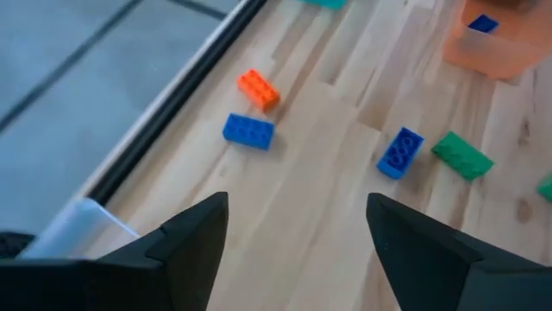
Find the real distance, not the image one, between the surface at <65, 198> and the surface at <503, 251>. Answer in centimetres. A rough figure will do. 154 cm
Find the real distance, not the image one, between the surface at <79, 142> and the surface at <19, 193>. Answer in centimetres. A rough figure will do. 32 cm
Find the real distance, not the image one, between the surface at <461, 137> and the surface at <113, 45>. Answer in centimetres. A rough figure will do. 184 cm
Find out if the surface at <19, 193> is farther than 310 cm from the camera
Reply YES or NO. NO
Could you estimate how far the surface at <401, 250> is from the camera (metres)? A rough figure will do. 0.08 m
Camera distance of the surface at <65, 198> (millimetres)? 1229 mm
